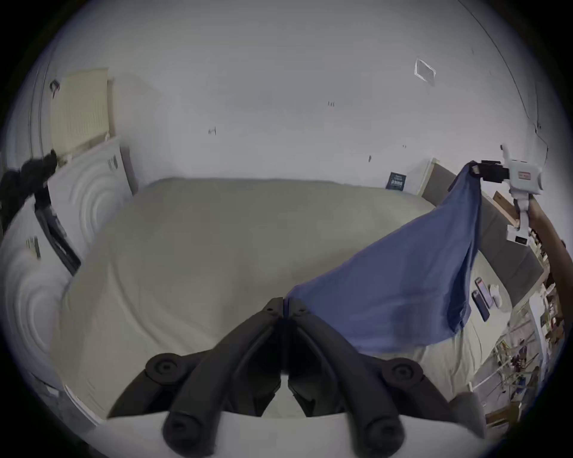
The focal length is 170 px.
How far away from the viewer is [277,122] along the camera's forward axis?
0.787 m

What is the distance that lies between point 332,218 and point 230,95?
799mm

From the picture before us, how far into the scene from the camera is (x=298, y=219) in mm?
642

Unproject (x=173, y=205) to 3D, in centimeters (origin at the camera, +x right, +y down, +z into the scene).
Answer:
(-49.5, -10.6, 62.8)

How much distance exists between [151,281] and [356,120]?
3.910ft

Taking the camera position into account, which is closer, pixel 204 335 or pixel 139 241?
pixel 204 335

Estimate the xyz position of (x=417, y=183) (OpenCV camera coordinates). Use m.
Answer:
(1.088, -0.388, 1.107)

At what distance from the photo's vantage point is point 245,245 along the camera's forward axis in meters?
0.503

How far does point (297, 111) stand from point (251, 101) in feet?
0.825

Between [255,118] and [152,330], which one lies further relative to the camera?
[255,118]

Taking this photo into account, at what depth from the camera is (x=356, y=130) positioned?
84.5cm

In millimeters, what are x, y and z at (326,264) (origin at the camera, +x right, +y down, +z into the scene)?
(115, 100, 480)

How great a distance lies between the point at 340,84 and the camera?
666 mm

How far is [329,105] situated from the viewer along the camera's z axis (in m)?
0.743

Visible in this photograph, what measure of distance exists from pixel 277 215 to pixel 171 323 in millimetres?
504

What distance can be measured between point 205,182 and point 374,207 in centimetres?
92.3

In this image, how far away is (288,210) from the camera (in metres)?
0.684

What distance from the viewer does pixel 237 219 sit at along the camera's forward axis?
0.600 m

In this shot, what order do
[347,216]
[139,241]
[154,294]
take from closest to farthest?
1. [154,294]
2. [139,241]
3. [347,216]

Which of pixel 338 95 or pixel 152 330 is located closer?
pixel 152 330

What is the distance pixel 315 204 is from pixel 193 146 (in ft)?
2.469

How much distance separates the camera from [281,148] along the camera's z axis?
887 millimetres

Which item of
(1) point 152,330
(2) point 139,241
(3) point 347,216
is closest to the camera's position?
(1) point 152,330
